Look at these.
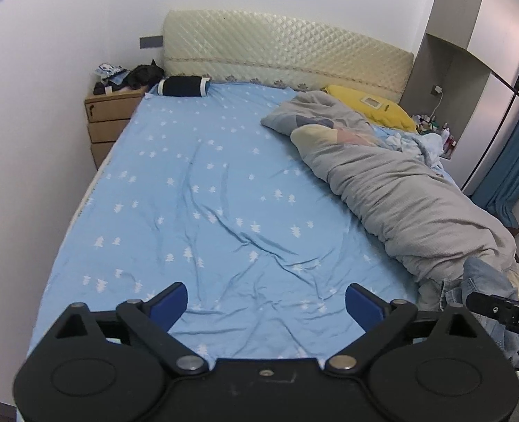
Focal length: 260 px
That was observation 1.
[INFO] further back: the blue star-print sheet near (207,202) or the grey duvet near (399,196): blue star-print sheet
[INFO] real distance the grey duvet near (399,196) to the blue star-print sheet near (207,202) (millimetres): 530
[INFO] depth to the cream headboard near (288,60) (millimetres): 1420
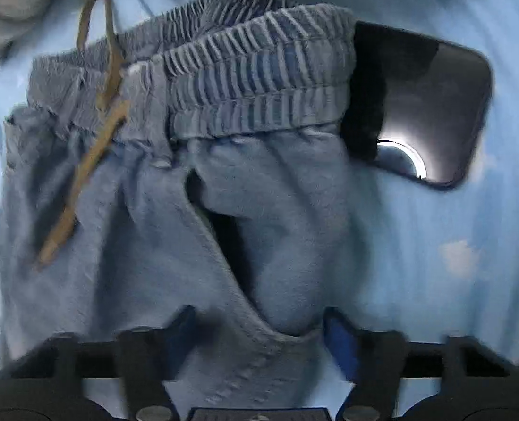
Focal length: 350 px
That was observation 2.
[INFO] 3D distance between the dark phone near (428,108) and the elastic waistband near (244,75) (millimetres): 76
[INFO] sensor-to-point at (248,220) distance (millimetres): 132
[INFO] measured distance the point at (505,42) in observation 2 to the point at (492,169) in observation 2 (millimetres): 60
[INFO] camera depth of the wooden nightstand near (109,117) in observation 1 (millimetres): 1262
